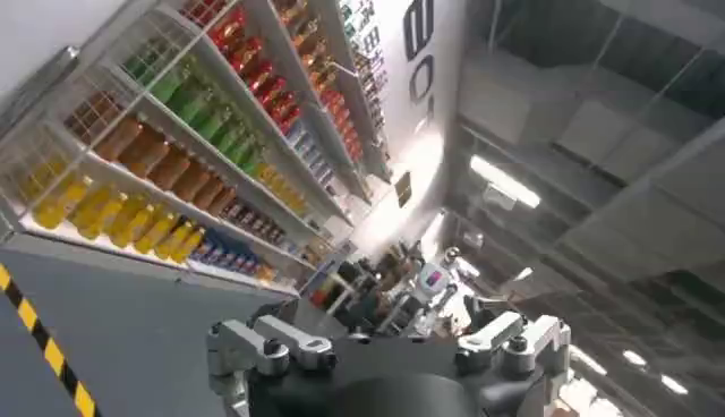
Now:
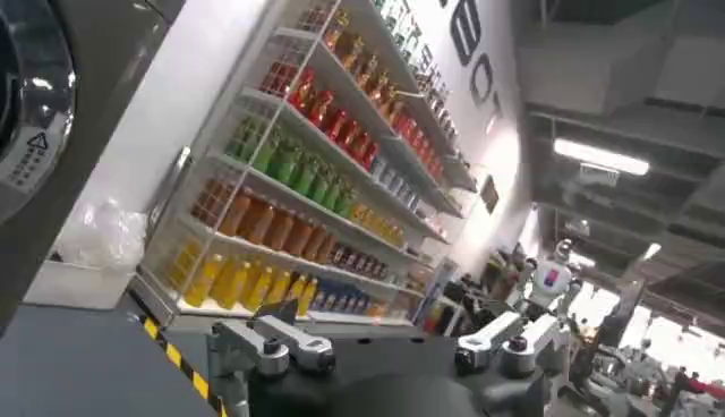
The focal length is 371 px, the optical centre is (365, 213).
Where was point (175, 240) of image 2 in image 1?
[35, 148]
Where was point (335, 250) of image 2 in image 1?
[232, 205]
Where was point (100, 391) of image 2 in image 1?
out of view
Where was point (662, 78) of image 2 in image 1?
[568, 128]
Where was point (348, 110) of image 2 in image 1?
[275, 66]
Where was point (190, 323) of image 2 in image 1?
[36, 245]
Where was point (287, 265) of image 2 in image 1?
[173, 208]
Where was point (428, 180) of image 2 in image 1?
[345, 160]
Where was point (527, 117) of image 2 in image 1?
[455, 127]
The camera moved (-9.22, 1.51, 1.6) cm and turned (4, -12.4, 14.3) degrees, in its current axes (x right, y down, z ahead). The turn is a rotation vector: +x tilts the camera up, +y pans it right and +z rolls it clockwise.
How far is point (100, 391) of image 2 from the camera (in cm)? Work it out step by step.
Same point in image 1: out of view, so can't triangulate
Depth ≈ 92.2 cm
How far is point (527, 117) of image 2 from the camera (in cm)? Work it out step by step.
Same point in image 1: (455, 127)
Lens distortion: small
Corrected for the turn = (455, 127) rotated by (-4, 12.4, -14.3) degrees = (520, 118)
Disparity in x = 520 - 527 = -7 px, too small to triangulate
Depth ≈ 453.4 cm
